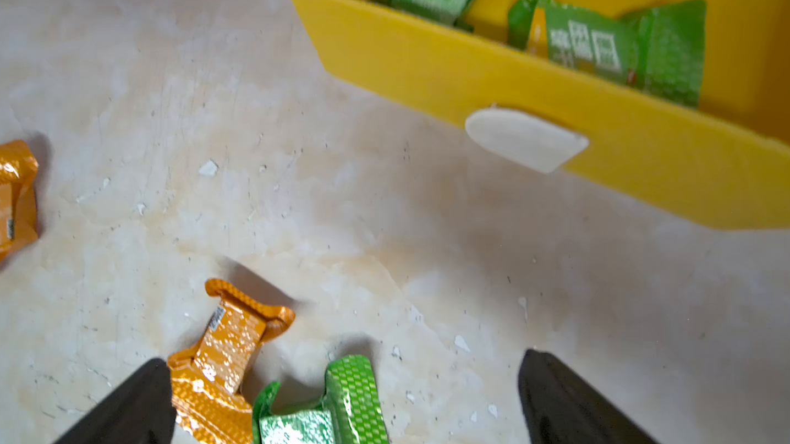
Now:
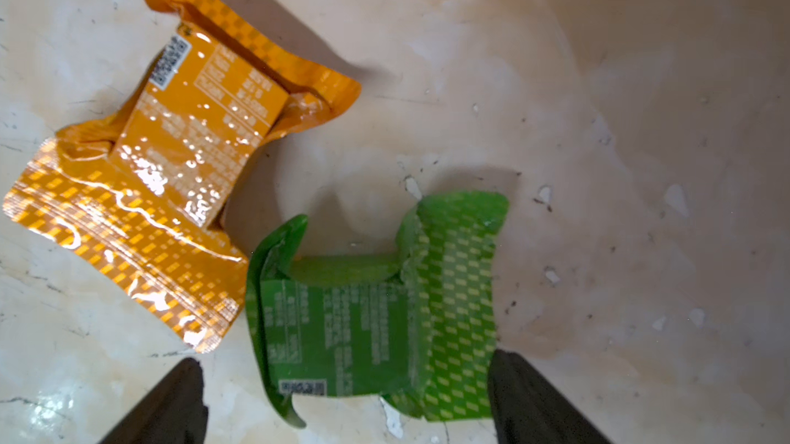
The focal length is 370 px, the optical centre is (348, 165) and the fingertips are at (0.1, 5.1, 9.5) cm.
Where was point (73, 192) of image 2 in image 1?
[173, 386]
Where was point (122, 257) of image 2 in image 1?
[195, 419]
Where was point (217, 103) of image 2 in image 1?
[236, 333]
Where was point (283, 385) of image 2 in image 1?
out of view
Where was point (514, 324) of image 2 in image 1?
[397, 430]
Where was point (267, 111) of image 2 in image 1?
[257, 333]
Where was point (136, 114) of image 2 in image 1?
[203, 343]
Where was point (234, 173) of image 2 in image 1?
[244, 364]
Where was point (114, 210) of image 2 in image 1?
[191, 393]
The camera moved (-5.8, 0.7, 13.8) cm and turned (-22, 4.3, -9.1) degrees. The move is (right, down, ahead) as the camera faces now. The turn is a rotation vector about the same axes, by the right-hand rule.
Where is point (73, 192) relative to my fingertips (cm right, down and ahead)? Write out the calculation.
Match in image 1: (173, 386)
Lens distortion: small
Without the rotation = (173, 386) rotated by (22, -4.3, 9.1) degrees = (142, 199)
Disparity in x = 142 − 73 = 69 px
Pixels from centre = 142 − 348 = -206 px
Depth = (focal length × move right − pixels from centre × move ahead) ÷ disparity = (370 × (-5.8) − (-206) × 13.8) ÷ 69 = (-2146 − (-2842.8)) ÷ 69 = 696.8 ÷ 69 = 10.1 cm
Right of the camera = (x − centre x) × depth ÷ focal length = (73 − 348) × 10.1 ÷ 370 = -7.5 cm
Down from the camera = (y − centre y) × depth ÷ focal length = (192 − 165) × 10.1 ÷ 370 = 0.7 cm
Offset = (right, down, depth) − fingertips = (-7.5, 0.7, 10.1) − (0.1, 5.1, 9.5) = (-7.6, -4.4, 0.6) cm
If I closed now, would that point be between the fingertips? no
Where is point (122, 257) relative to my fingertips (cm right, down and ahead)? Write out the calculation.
Match in image 1: (195, 419)
Lens distortion: small
Without the rotation = (195, 419) rotated by (22, -4.3, 9.1) degrees = (163, 228)
Disparity in x = 163 − 122 = 41 px
Pixels from centre = 163 − 348 = -185 px
Depth = (focal length × move right − pixels from centre × move ahead) ÷ disparity = (370 × (-5.8) − (-185) × 13.8) ÷ 41 = (-2146 − (-2553)) ÷ 41 = 407 ÷ 41 = 9.9 cm
Right of the camera = (x − centre x) × depth ÷ focal length = (122 − 348) × 9.9 ÷ 370 = -6.0 cm
Down from the camera = (y − centre y) × depth ÷ focal length = (257 − 165) × 9.9 ÷ 370 = 2.5 cm
Offset = (right, down, depth) − fingertips = (-6.0, 2.5, 9.9) − (0.1, 5.1, 9.5) = (-6.1, -2.6, 0.4) cm
If I closed now, would that point be between the fingertips? no
